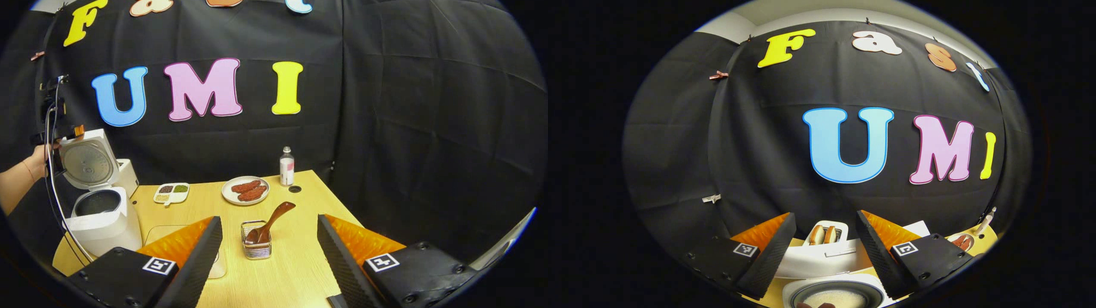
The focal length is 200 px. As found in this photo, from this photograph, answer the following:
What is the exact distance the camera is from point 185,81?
0.769m

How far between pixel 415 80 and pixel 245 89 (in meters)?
0.826

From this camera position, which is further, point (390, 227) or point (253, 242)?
point (390, 227)

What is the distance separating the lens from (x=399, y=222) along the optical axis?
79.2 cm

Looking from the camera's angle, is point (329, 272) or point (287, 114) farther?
point (287, 114)

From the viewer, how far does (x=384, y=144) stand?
2.782ft

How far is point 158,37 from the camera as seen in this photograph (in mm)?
630

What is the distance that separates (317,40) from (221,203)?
1.050 metres

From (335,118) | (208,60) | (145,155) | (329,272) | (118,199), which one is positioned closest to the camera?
(329,272)

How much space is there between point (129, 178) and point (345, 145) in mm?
1177

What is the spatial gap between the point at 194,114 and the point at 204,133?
0.120m

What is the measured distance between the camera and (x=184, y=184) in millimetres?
835

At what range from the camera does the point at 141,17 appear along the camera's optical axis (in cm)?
53.3

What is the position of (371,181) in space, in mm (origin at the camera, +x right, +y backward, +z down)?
(528, -946, 185)

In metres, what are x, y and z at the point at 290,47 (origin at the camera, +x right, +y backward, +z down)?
(0.093, -0.841, -0.611)

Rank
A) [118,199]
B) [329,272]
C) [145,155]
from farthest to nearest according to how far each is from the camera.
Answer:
1. [145,155]
2. [118,199]
3. [329,272]

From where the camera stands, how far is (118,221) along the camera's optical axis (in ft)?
1.166

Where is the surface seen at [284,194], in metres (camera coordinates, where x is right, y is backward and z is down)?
(0.043, -0.767, 0.190)

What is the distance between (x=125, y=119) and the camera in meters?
0.735

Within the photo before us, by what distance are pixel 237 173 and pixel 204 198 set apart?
0.297 metres

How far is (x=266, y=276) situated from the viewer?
1.343 ft

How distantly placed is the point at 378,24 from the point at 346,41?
25.3cm

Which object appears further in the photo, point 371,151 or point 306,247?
point 371,151
